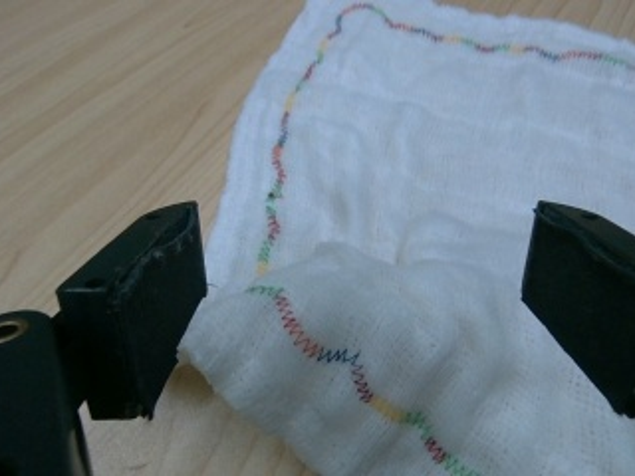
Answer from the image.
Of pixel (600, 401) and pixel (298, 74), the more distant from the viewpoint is pixel (298, 74).
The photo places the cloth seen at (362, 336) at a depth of 0.129 m.
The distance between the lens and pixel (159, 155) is 0.215 m.
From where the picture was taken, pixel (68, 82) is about 0.250 m away.
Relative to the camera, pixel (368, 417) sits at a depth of 0.129 m.
